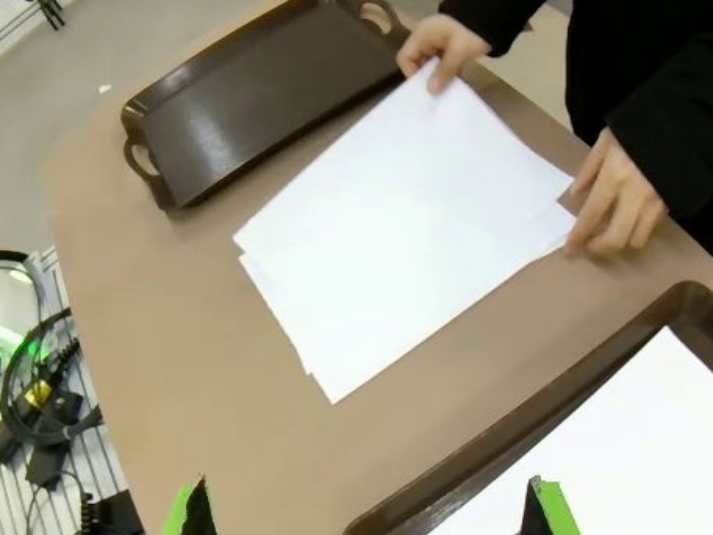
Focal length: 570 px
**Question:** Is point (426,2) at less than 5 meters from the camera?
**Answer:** yes

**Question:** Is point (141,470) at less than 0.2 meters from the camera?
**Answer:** no

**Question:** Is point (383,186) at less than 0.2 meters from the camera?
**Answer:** no

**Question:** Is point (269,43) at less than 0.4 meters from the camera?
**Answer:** no

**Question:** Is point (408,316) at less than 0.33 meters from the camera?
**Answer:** no

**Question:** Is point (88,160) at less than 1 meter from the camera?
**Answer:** yes

